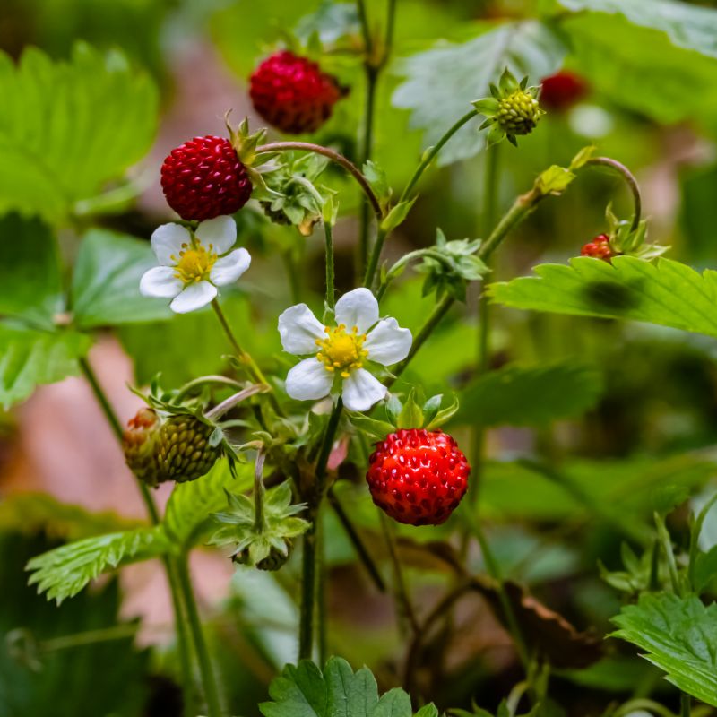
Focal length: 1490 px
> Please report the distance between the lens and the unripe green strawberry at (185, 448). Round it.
19 cm
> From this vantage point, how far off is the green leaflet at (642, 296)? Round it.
21 cm
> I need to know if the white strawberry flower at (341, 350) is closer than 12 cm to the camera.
Nope
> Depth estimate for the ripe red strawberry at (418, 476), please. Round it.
18 cm
